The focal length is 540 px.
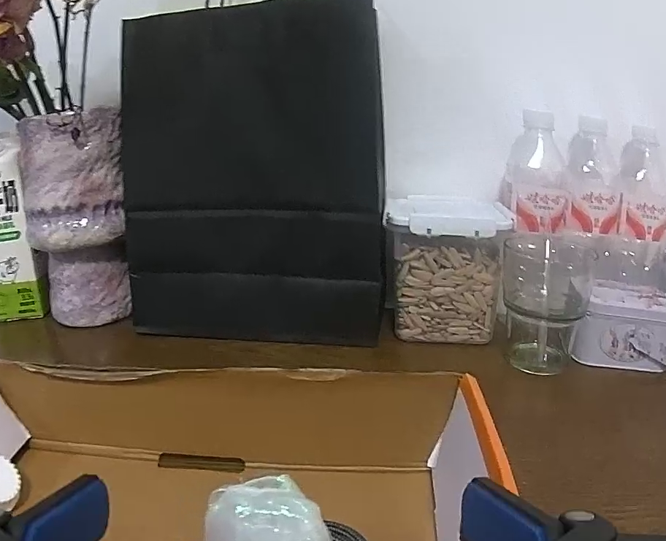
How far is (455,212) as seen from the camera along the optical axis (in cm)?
50.8

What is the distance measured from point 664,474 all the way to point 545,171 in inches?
12.71

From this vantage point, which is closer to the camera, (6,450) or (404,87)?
(6,450)

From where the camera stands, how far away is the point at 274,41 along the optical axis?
0.47 metres

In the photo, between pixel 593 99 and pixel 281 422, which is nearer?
pixel 281 422

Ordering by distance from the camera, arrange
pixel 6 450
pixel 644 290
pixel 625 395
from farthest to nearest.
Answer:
pixel 644 290 > pixel 625 395 > pixel 6 450

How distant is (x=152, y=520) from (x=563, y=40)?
0.60 meters

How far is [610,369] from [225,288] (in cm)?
39.0

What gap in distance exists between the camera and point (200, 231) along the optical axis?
52.6 cm

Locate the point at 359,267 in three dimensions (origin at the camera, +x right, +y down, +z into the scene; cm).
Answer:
(2.5, -0.3, 50.8)

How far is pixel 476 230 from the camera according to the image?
1.588ft

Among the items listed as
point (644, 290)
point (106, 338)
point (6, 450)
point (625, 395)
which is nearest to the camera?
point (6, 450)

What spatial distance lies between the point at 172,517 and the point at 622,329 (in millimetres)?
425

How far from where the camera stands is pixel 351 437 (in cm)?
32.8

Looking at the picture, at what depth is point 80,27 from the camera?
1.760ft

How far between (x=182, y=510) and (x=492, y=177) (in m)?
0.47

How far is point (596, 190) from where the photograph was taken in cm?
52.7

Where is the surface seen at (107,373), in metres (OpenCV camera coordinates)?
(-0.147, 0.065, 0.328)

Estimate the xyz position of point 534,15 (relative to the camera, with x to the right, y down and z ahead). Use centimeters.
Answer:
(22.3, -28.6, 52.4)

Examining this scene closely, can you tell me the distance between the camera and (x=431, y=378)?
1.025 feet

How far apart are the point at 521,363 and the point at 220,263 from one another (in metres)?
0.30

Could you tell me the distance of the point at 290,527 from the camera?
211 mm

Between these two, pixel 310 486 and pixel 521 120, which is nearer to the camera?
pixel 310 486
